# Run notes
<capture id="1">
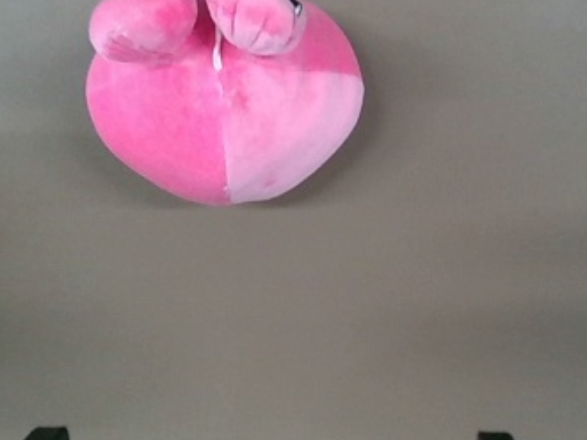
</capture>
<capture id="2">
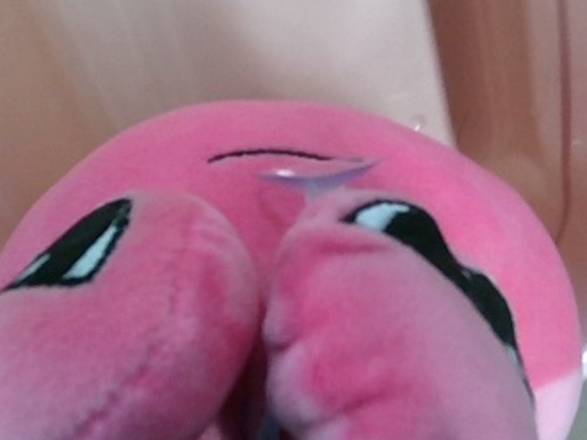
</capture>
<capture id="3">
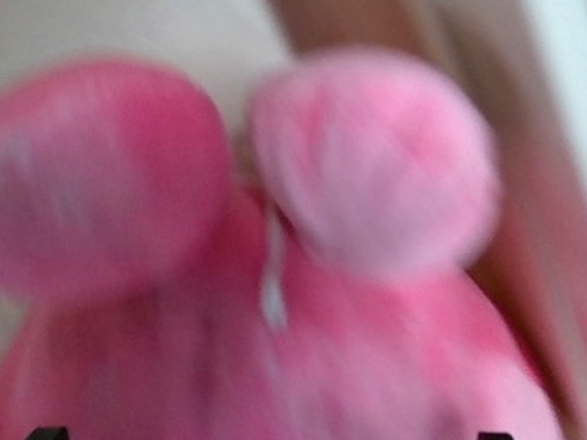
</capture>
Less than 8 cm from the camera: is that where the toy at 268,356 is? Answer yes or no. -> No
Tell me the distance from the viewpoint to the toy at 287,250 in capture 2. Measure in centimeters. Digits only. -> 11.2
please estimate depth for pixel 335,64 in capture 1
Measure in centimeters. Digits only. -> 44.8
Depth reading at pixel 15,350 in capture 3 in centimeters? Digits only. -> 19.3
